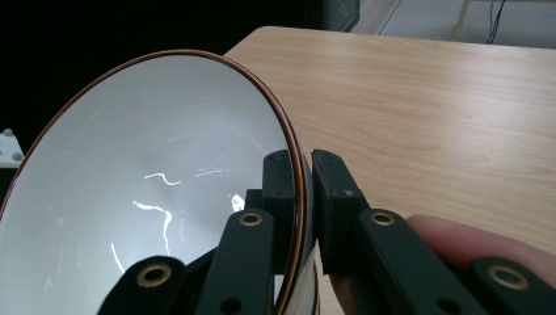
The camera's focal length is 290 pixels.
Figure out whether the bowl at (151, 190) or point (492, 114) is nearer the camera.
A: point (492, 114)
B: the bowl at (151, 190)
B
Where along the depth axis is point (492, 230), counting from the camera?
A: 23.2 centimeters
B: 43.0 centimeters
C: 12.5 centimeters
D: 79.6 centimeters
A
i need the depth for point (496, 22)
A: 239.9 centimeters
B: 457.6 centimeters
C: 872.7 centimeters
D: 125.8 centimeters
D
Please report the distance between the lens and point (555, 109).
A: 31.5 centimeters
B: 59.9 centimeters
A
